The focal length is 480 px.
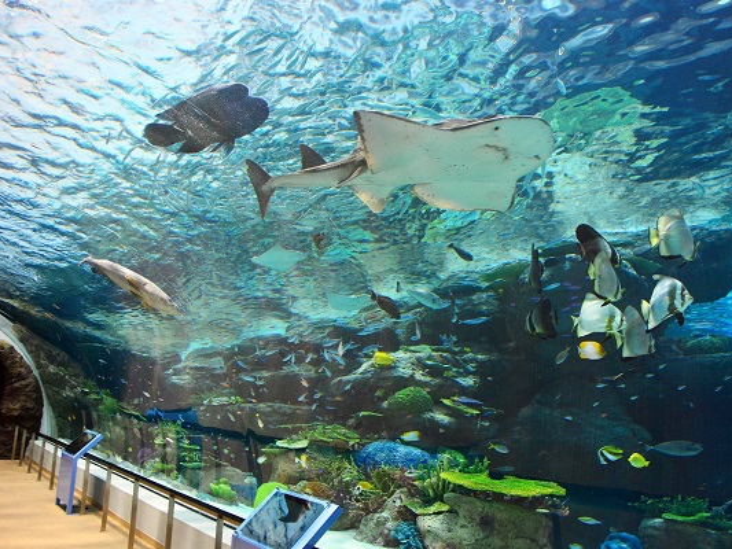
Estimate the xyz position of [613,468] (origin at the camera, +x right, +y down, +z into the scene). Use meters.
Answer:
(4.20, 3.30, 8.03)

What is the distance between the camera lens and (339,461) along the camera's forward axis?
8.99 metres

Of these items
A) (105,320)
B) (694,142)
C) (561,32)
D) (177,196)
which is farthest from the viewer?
(105,320)

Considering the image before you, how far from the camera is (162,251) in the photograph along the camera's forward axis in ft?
32.9

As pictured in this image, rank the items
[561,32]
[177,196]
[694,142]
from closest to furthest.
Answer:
[561,32] → [694,142] → [177,196]

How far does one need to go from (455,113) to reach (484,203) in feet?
6.35

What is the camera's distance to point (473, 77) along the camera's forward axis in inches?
225

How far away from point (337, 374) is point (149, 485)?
515 cm

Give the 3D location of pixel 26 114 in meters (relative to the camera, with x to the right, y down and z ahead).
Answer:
(-4.62, -2.18, 6.67)

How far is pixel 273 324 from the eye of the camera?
41.6 feet

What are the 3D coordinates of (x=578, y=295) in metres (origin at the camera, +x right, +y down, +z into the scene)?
(3.99, 0.40, 8.88)

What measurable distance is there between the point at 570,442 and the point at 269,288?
717cm

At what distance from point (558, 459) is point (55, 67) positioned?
9201mm

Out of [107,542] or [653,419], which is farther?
[653,419]

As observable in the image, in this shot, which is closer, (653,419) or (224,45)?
(224,45)

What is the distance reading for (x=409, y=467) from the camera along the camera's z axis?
8.08 meters

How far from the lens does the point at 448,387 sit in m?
8.95

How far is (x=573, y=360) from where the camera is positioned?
8548mm

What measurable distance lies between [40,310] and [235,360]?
6.33 meters

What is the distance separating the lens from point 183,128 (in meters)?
4.73

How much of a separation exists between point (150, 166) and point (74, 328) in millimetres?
9122

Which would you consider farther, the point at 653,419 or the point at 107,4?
the point at 653,419

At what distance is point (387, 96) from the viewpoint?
599cm
